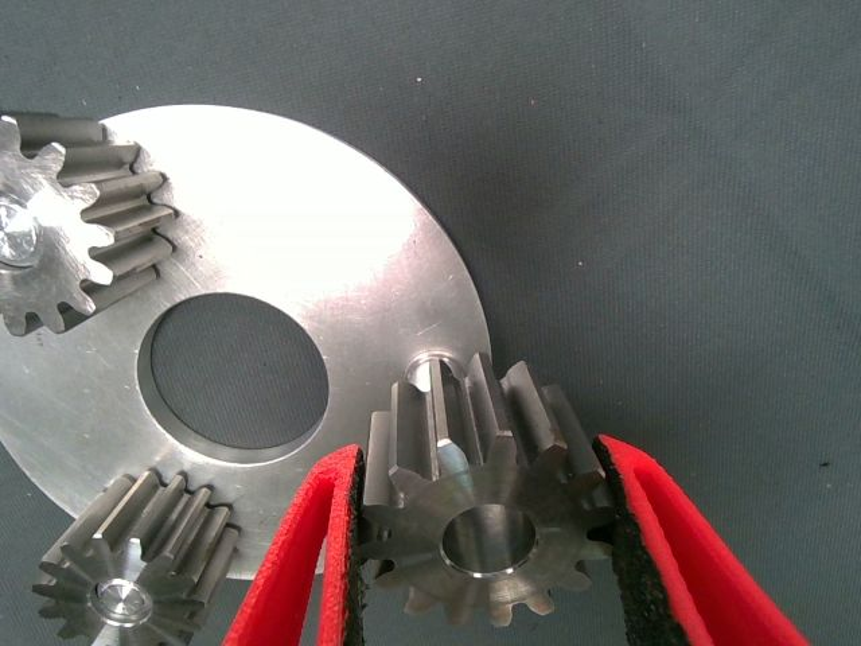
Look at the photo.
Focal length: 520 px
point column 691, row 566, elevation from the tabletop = 78 mm
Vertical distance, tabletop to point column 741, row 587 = 86 mm
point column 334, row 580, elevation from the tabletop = 81 mm
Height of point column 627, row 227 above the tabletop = 0 mm
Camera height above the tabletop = 132 mm
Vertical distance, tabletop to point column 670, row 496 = 71 mm
